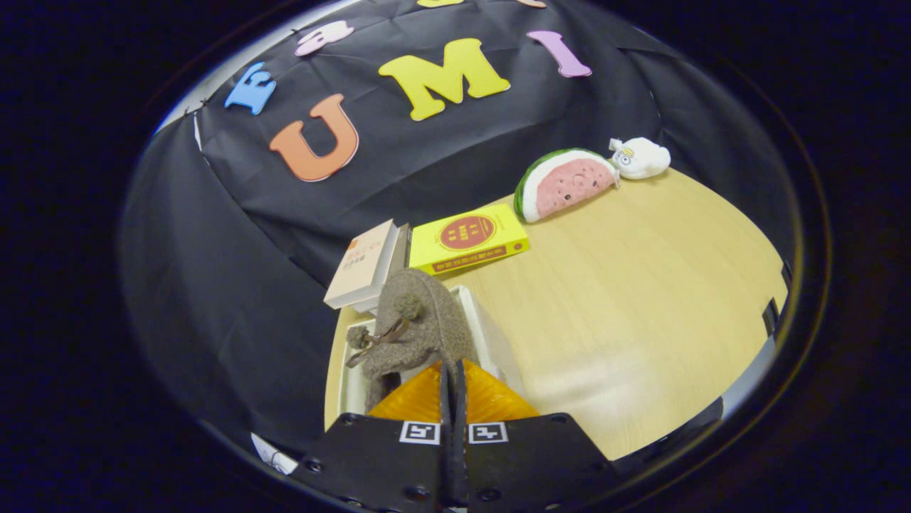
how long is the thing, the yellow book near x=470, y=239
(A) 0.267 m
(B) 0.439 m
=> A
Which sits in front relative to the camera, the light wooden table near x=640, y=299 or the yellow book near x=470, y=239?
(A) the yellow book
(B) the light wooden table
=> B
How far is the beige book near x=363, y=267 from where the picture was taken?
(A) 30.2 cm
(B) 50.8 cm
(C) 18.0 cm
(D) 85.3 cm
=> B
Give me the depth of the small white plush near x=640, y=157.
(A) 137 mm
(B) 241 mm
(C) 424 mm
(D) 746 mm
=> C
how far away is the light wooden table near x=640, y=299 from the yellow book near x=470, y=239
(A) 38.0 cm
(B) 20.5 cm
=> A
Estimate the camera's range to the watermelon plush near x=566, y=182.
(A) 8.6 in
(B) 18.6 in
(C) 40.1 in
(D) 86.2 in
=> B
